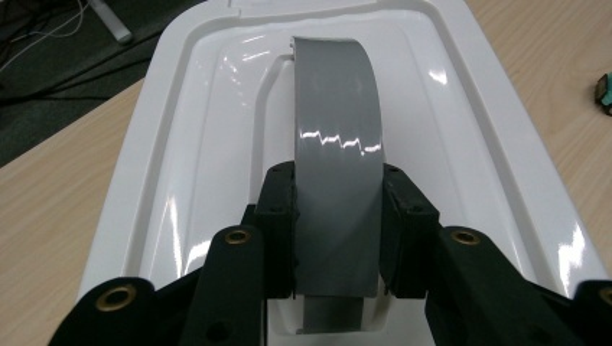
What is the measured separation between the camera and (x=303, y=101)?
10.2 cm

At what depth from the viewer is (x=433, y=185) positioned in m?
0.19

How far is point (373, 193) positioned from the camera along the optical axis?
3.64 inches

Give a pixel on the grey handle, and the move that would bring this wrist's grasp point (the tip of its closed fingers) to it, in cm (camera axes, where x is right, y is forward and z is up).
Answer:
[335,173], offset (-0.1, -2.1, 0.7)

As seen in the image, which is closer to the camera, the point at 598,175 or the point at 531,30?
the point at 598,175

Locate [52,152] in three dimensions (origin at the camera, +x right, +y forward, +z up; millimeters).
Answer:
(-263, 322, 22)

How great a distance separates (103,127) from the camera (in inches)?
13.09

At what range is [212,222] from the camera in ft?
0.63

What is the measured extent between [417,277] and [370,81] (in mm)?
67

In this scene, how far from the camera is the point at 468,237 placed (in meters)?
0.07

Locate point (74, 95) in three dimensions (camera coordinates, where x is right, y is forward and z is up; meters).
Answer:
(-0.989, 1.325, 0.331)

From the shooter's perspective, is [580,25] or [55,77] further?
[55,77]

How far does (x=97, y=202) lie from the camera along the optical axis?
286 millimetres

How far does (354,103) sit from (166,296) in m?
0.08

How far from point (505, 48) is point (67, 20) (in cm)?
204.8

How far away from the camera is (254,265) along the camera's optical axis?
0.06 meters

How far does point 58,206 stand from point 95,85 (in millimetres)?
1319

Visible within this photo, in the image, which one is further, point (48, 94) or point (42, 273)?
point (48, 94)
